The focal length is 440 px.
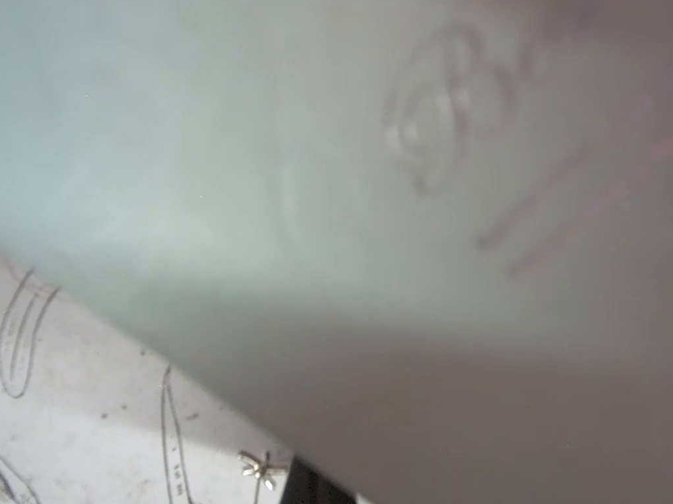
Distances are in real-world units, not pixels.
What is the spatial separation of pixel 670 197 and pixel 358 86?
0.89 inches

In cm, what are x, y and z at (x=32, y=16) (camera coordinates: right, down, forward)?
(-2.1, -1.5, 2.8)

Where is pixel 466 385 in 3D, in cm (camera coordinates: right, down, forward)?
(1.1, 1.1, 3.9)

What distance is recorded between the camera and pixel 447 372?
0.127ft

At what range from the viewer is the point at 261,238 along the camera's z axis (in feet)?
0.112

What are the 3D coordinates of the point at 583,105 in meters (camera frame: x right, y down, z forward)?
(0.016, -0.009, 0.029)

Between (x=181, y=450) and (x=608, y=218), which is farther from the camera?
(x=181, y=450)

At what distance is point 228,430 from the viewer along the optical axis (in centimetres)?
9.7

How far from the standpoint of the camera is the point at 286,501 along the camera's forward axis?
8.1 cm

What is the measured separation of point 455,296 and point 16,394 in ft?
0.347

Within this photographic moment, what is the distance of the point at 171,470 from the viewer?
104 mm

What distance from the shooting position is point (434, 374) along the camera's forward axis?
0.039 m

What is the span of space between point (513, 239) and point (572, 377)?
13 millimetres

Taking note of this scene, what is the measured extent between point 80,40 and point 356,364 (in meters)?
0.031

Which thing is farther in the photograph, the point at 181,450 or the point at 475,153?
the point at 181,450

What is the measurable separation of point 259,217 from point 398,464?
2.6 centimetres

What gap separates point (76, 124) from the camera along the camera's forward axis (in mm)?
31

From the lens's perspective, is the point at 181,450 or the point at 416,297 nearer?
the point at 416,297

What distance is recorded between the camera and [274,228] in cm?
3.4

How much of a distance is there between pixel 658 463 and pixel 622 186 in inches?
1.03

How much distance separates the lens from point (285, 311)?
3.7cm
